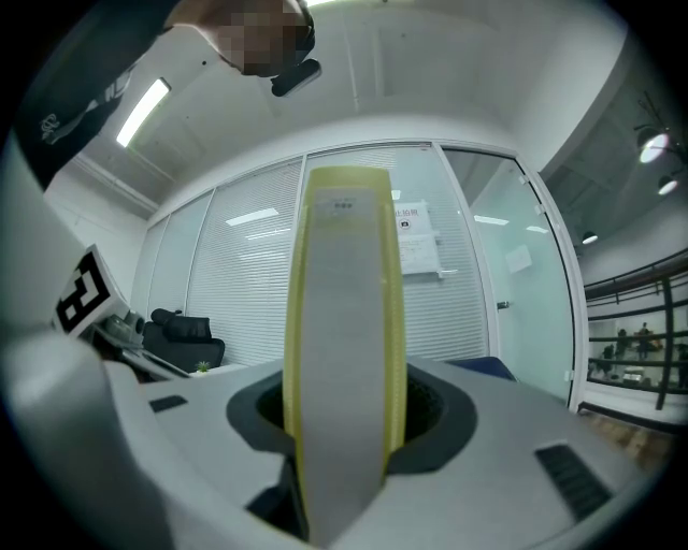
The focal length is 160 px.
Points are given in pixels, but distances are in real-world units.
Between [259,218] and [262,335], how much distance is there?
84.3 centimetres

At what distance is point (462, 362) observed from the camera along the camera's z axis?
56.6 centimetres

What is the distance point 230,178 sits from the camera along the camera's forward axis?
132.6 cm

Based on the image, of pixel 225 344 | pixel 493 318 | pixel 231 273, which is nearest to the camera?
pixel 493 318

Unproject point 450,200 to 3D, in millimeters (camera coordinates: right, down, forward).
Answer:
(663, -487, 918)

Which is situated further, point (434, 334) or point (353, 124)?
point (353, 124)

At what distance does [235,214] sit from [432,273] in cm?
155.7

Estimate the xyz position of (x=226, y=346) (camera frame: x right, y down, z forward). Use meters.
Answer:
(-0.845, 0.495, 0.887)

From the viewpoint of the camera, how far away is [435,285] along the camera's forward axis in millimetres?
813

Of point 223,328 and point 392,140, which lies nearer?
point 223,328

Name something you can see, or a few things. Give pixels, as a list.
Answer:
- yellow folder [345,313]

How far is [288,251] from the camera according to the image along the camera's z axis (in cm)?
98.0

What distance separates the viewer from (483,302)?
2.432ft

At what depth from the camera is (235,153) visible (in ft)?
4.882

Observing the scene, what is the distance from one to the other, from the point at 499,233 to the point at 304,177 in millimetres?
1478

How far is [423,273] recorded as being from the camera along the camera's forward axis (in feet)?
2.747

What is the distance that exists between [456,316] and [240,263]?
140.7 cm

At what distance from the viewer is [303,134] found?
1323mm
